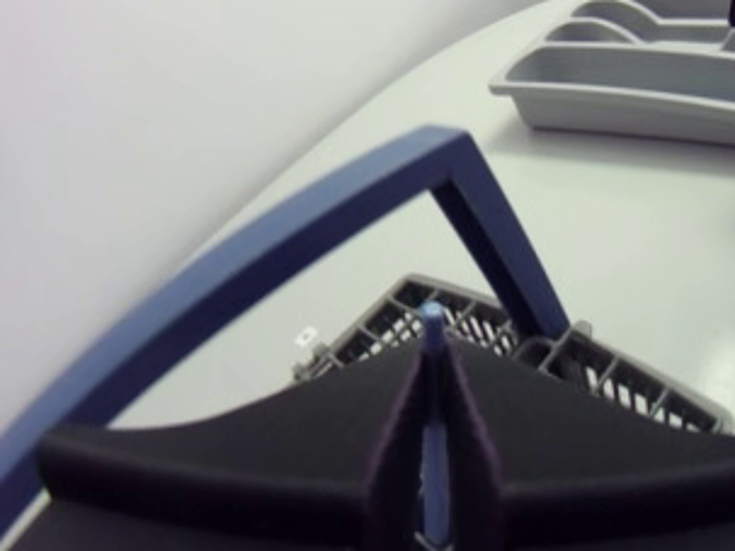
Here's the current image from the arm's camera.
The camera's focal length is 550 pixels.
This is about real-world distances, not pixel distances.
Q1. Quick check: how far is the spot at (425, 231) from the spot at (665, 171)?
A1. 20.4 centimetres

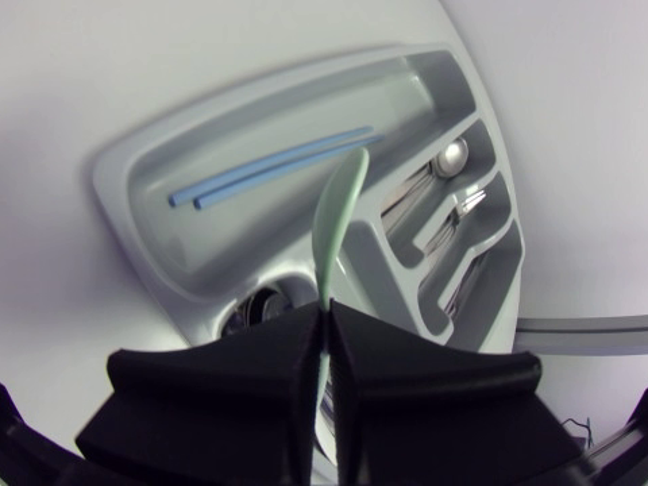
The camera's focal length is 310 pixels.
Q2. Quick check: how far is the drawer tray at (127, 230) from the spot at (501, 222)?
A2. 35.2 centimetres

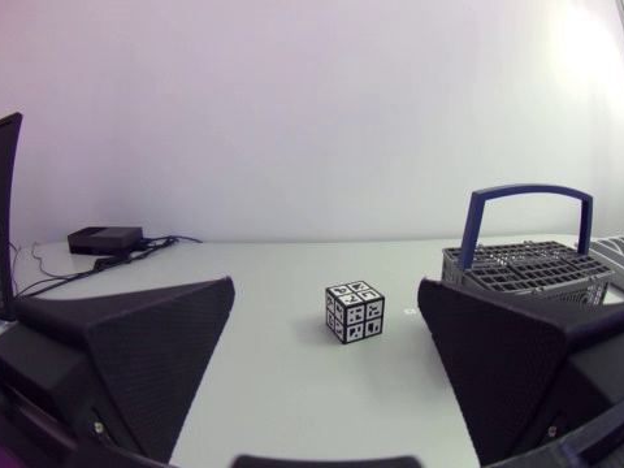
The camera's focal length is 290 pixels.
Q3. Quick check: how far is the cube at (354, 312) from the basket at (527, 274)?
A3. 21.7 centimetres

